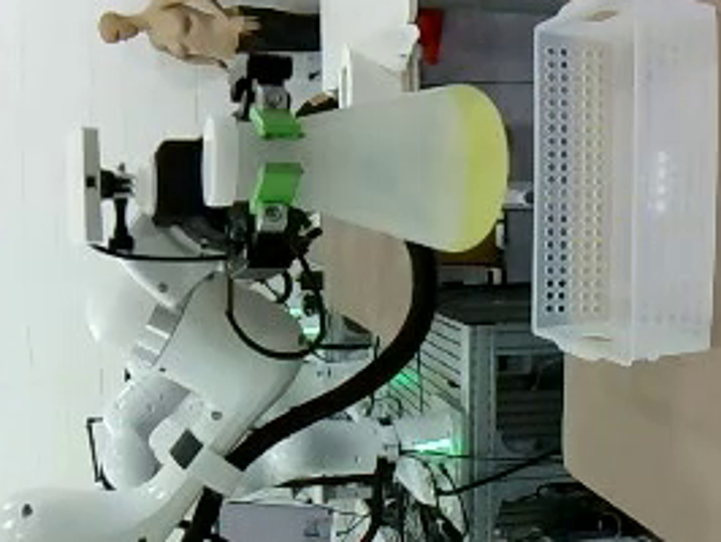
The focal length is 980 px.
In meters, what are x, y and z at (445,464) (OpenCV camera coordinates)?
(0.164, 0.372, 1.865)

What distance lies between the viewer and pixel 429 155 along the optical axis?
57.3cm

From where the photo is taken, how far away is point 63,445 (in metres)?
4.296

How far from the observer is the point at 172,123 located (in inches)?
170.44

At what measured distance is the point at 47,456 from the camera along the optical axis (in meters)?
4.280

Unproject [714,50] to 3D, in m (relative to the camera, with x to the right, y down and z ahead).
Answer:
(0.265, -0.175, 0.707)

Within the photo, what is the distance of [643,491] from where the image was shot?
2.705ft

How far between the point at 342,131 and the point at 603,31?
0.369 meters

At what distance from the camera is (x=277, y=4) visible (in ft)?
14.232

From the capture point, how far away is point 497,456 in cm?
186.3

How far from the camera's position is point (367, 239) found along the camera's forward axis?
2.122 m

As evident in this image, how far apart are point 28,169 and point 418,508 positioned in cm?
286.1

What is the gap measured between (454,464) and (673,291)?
1201 mm

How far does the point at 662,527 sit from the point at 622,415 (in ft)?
0.414

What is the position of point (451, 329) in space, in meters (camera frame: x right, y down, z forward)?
(0.184, 0.117, 1.993)

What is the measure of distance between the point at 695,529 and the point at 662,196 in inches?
10.49

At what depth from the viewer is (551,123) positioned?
89.2 centimetres
